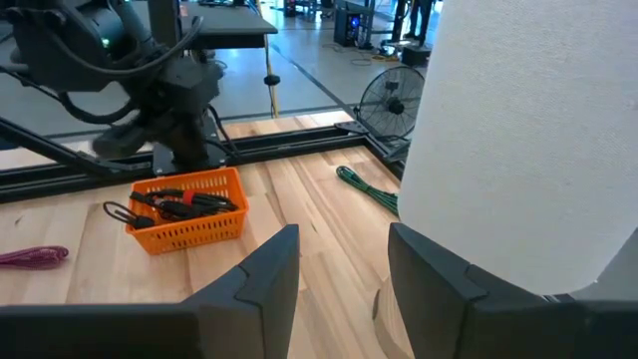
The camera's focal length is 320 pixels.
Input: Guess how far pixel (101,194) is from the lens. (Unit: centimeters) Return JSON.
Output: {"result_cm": 53.2}
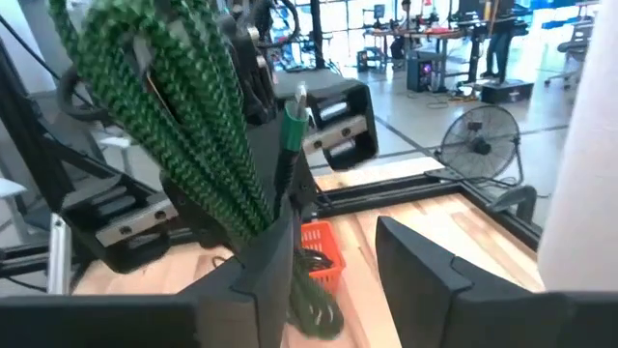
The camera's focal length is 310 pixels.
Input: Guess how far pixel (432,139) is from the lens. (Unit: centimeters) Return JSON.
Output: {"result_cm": 317.0}
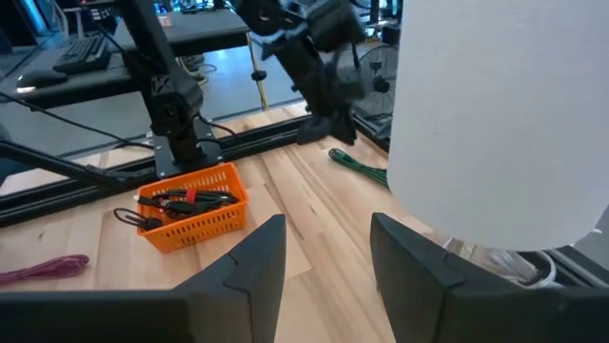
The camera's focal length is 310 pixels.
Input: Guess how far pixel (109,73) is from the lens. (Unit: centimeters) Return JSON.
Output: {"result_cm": 96.5}
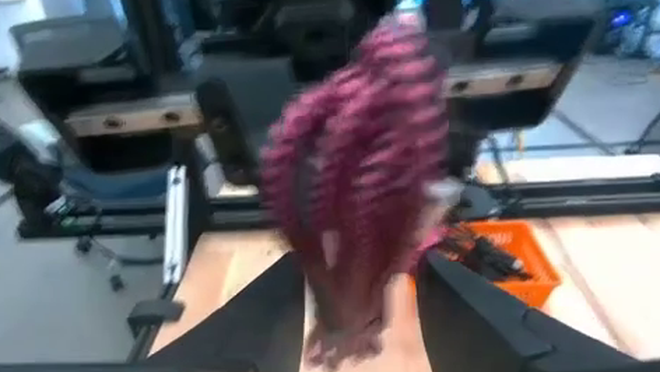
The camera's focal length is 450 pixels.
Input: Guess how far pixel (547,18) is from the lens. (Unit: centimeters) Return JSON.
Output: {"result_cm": 14.2}
